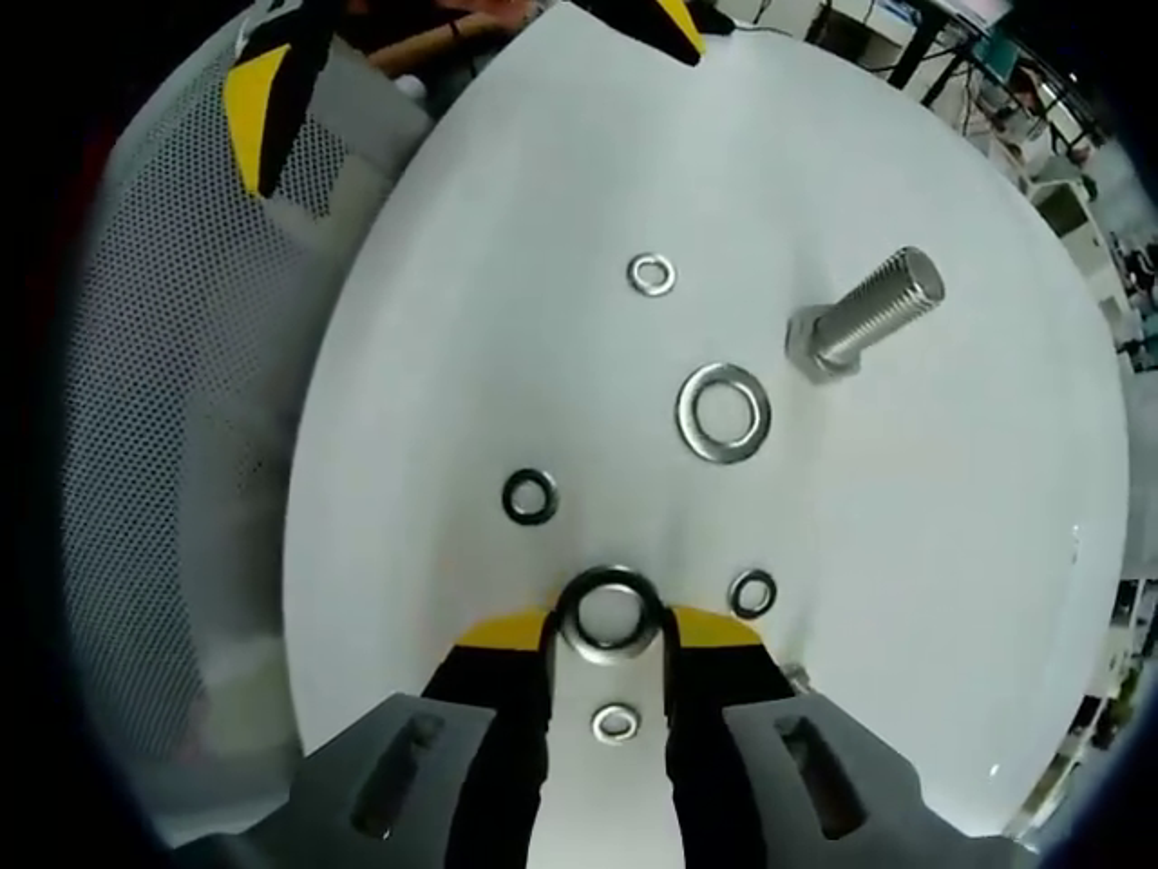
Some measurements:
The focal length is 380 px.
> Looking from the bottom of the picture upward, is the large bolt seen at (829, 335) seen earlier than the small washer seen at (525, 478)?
no
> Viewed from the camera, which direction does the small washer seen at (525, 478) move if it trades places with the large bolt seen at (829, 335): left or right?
right
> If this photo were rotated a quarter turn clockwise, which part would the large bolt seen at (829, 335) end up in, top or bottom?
bottom
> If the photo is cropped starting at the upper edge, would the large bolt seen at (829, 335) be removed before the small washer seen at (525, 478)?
yes
